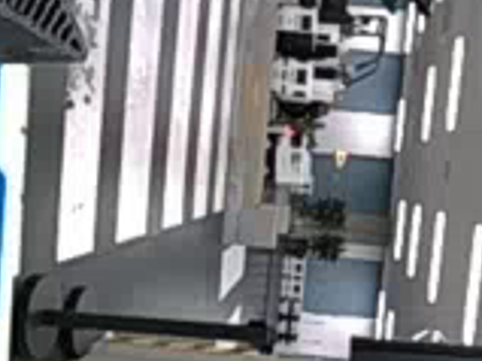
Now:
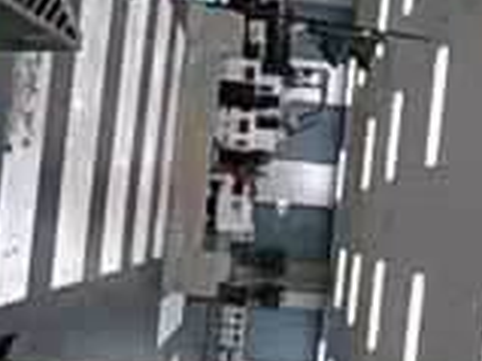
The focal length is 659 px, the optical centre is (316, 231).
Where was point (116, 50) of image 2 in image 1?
[173, 2]
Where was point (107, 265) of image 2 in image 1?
[169, 219]
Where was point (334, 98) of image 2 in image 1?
[393, 46]
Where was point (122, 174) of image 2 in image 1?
[182, 128]
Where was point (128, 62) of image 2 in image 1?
[185, 14]
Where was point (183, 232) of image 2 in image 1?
[243, 184]
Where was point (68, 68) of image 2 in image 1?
[125, 22]
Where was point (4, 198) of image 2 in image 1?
[68, 155]
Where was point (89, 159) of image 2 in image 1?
[149, 114]
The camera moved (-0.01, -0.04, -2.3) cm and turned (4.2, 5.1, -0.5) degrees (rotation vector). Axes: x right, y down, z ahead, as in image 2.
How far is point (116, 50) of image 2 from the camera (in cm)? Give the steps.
Match in image 1: (173, 2)
Lens distortion: small
Without the rotation = (173, 2) rotated by (-4.2, -5.1, 0.5) degrees = (116, 49)
Shift in y = 49 − 50 = -1 px, too small to triangulate
Depth by eye ≈ 401.6 cm
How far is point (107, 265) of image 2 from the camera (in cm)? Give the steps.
Match in image 1: (169, 219)
Lens distortion: small
Without the rotation = (169, 219) rotated by (-4.2, -5.1, 0.5) degrees = (106, 266)
Shift in x = 106 − 107 = -1 px, too small to triangulate
Depth by eye ≈ 439.2 cm
